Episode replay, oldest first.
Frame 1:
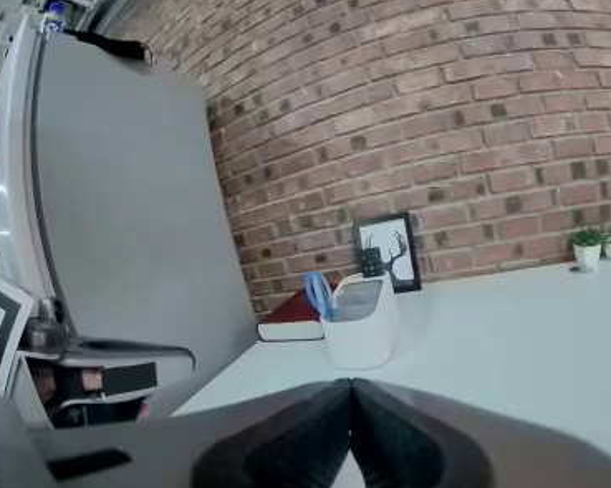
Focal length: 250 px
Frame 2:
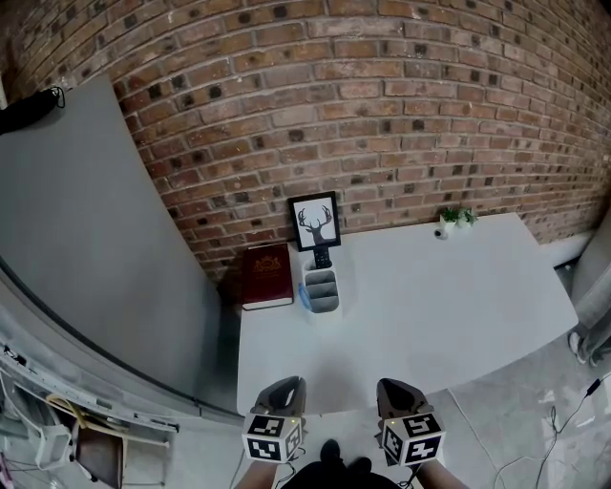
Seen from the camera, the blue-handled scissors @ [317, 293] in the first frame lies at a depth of 0.384 m.
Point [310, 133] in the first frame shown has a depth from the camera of 0.694 m.
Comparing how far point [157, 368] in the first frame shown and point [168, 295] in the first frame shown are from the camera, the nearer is point [157, 368] in the first frame shown.
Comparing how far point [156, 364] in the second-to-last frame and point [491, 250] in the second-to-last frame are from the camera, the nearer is point [156, 364] in the second-to-last frame.
